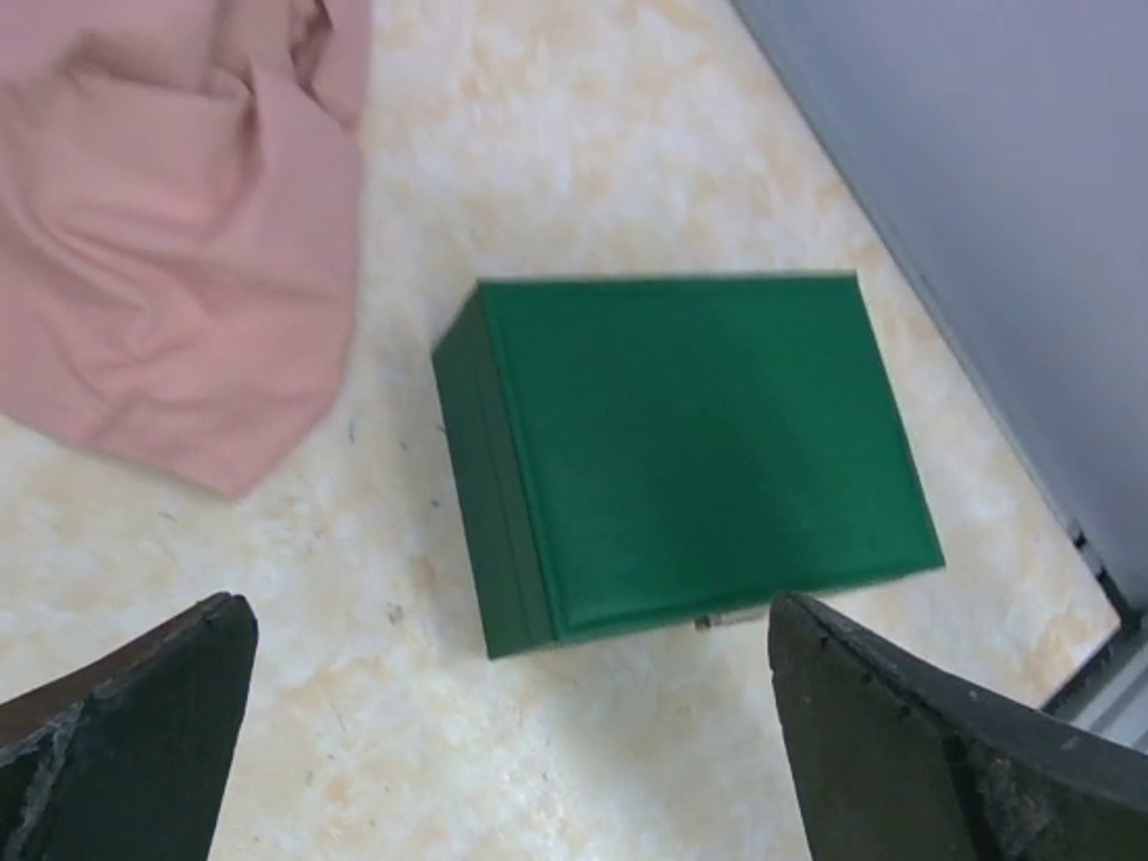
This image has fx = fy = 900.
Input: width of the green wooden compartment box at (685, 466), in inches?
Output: Close to 6.6 in.
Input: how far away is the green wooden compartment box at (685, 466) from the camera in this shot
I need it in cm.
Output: Roughly 42.4 cm.
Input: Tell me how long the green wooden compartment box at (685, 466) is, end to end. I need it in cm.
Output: Roughly 23.7 cm at its longest.
